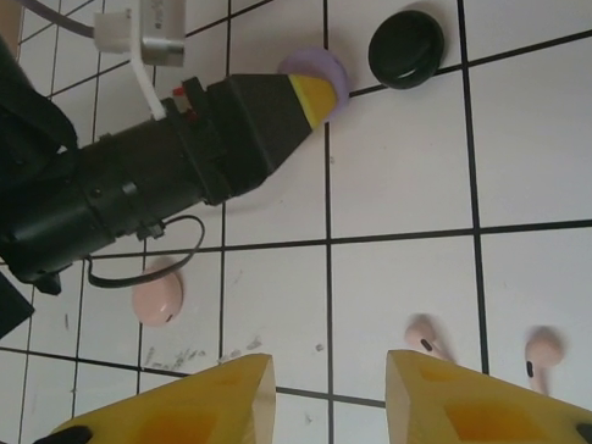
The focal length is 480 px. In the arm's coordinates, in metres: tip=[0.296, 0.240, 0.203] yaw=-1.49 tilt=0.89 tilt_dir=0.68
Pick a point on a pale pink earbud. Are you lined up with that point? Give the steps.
Pale pink earbud: pixel (546, 345)
Going straight down, the gripper lands at: (542, 332)
Gap right in the picture ≈ 0.002 m
Gap up in the picture ≈ -0.006 m
Picture right, in the arm's axes = (cos(yaw), sin(yaw)) = (cos(-1.49), sin(-1.49)) = (0.081, -0.997)
Picture up, in the arm's axes = (-sin(yaw), cos(yaw)) = (0.997, 0.081)
Move = gap right × picture right + gap up × picture up = 0.002 × (0.081, -0.997) + (-0.006) × (0.997, 0.081) = (-0.006, -0.002) m
Goal = tip + move = (0.296, 0.240) + (-0.006, -0.002) = (0.290, 0.238) m
Length of the move = √((-0.006)² + (-0.002)²) = 0.006 m
Lined up (within 0.02 m)? 0.006 < 0.02, so yes
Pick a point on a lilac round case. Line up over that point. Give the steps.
Lilac round case: pixel (315, 62)
Going straight down, the gripper lands at: (542, 332)
Gap right in the picture ≈ -0.120 m
Gap up in the picture ≈ 0.178 m
Picture right, in the arm's axes = (cos(yaw), sin(yaw)) = (cos(-1.49), sin(-1.49)) = (0.081, -0.997)
Picture up, in the arm's axes = (-sin(yaw), cos(yaw)) = (0.997, 0.081)
Move = gap right × picture right + gap up × picture up = -0.120 × (0.081, -0.997) + 0.178 × (0.997, 0.081) = (0.168, 0.134) m
Goal = tip + move = (0.296, 0.240) + (0.168, 0.134) = (0.464, 0.374) m
Length of the move = √(0.168² + 0.134²) = 0.215 m
Lined up before the move (within 0.02 m)? 0.215 ≥ 0.02, so no
